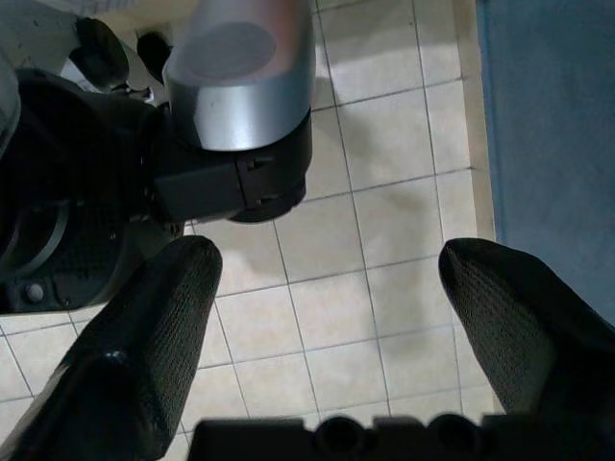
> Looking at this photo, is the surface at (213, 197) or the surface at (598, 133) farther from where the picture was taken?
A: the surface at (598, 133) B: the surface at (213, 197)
A
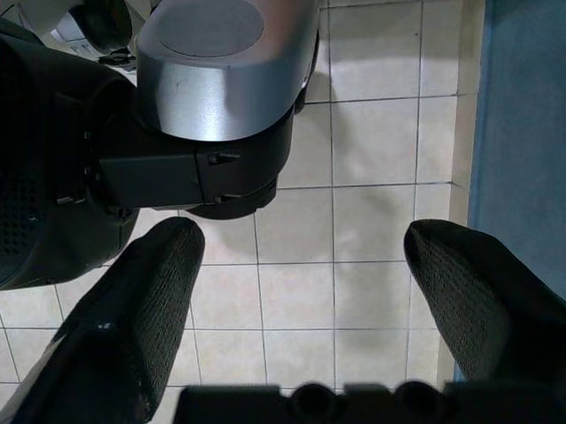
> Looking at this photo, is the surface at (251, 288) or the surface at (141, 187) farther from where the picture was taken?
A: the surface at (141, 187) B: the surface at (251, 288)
B
